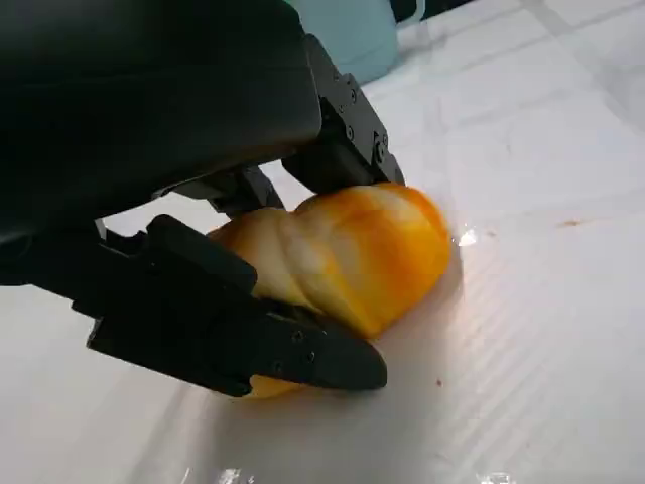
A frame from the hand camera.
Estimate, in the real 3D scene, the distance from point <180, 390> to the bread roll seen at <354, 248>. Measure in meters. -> 0.10 m.
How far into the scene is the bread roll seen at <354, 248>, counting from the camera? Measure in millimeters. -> 123 mm.
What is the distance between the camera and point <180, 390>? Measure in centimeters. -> 17 cm.
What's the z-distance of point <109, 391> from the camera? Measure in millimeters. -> 187 mm.
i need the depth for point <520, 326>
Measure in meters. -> 0.12 m.
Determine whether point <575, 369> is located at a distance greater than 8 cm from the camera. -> Yes.
